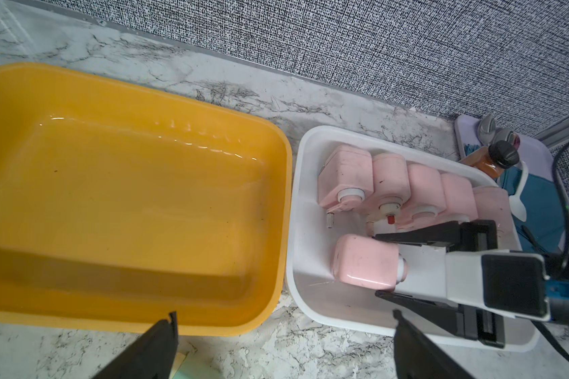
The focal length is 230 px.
Judging by the camera view, is the yellow plastic box seen at (120,194) within 460 millimeters of the gripper's fingertips, straight-line? Write 1 for yes and 0 for no.
Answer: 1
Is a rightward move of the white plastic box seen at (342,305) required to bring it in line with the stationary gripper? Write 1 for yes and 0 for no.
Answer: 0
In the image, to move the yellow plastic box seen at (120,194) to the white plastic box seen at (342,305), is the direction down or up?
Answer: down
